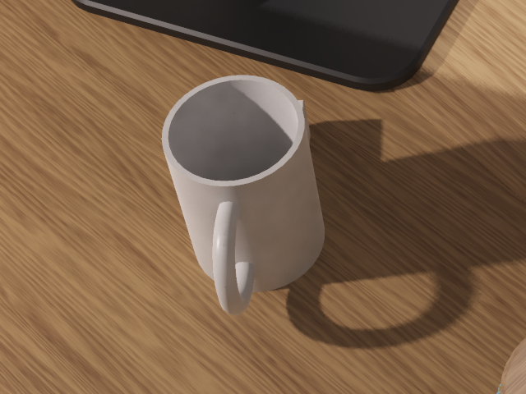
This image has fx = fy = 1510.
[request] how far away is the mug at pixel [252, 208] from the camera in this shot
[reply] 0.678 m.
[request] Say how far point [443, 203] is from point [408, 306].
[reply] 0.062 m.
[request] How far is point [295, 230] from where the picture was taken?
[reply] 0.705 m.
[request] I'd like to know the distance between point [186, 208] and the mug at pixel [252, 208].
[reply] 0.037 m.
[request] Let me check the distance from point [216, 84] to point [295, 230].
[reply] 0.077 m.
